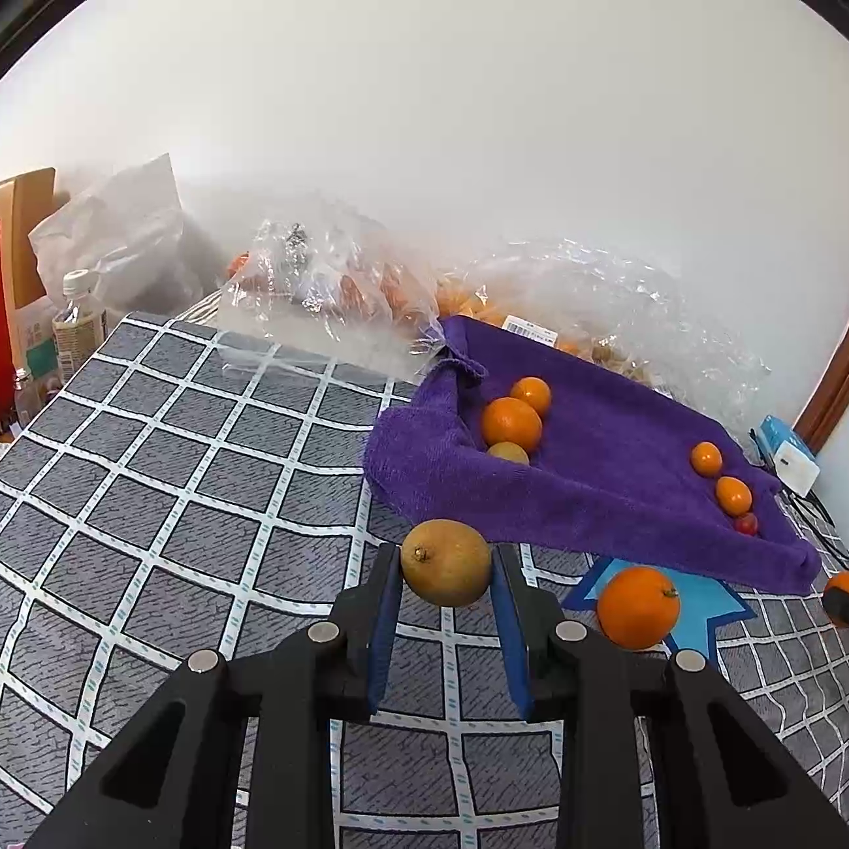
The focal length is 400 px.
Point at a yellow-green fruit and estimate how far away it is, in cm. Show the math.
Location: (445, 561)
Opposite edges: (401, 563), (490, 563)
Apparent size = 490 - 401 = 89 px
True size ≈ 2.5 cm
Depth = focal length × true size / apparent size = 400 × 2.5 / 89 = 11.2 cm
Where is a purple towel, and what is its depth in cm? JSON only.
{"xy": [616, 437], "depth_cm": 32.7}
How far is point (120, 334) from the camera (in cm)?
20.3
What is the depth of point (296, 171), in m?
0.382
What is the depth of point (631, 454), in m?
0.314
